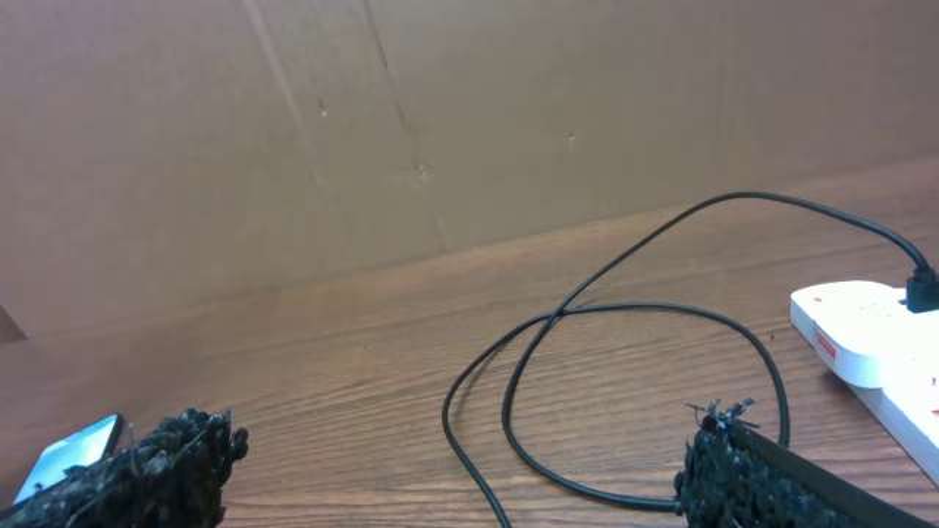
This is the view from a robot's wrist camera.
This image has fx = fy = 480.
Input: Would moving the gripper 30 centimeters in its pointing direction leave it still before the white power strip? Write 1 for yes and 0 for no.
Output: 0
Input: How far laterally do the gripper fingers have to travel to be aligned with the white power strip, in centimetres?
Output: Right by 22.7 centimeters.
